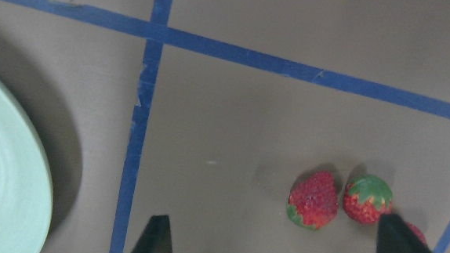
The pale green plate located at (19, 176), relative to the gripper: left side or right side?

left

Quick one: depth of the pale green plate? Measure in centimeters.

22.6 centimetres

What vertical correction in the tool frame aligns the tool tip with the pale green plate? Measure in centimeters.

up by 0.1 centimetres

